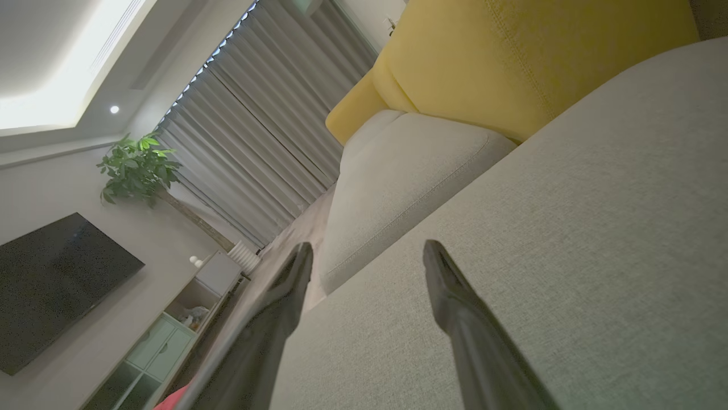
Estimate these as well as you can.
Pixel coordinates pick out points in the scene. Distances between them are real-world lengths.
[INFO] spatial distance the spot at (85, 83) to the spot at (139, 295): 2.01 metres
[INFO] the spot at (223, 247) depth: 3.32 metres
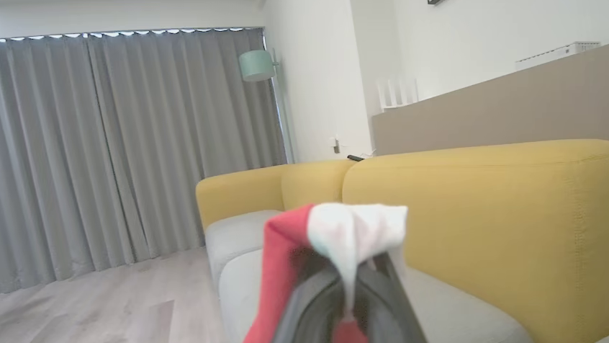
[INFO] spatial distance the spot at (53, 302) to the spot at (154, 162): 1.37 metres
[INFO] the spot at (502, 63) depth: 1.36 metres
